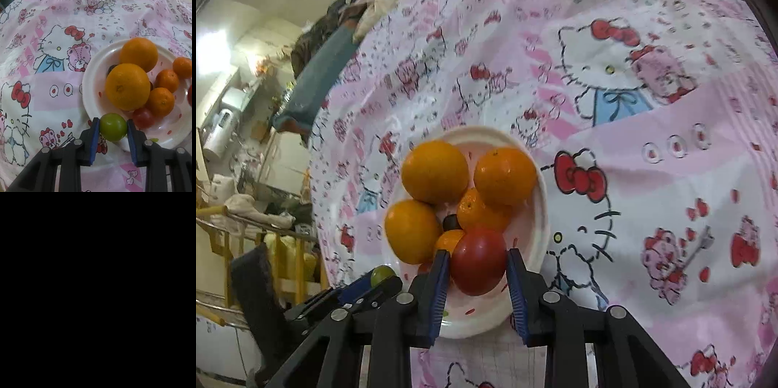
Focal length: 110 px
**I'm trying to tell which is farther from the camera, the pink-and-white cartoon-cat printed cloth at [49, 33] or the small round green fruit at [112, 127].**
the pink-and-white cartoon-cat printed cloth

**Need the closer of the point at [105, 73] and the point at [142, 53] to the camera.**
the point at [142, 53]

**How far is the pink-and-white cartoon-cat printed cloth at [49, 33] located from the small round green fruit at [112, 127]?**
around 22.6 cm

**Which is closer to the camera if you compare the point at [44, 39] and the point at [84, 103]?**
the point at [84, 103]

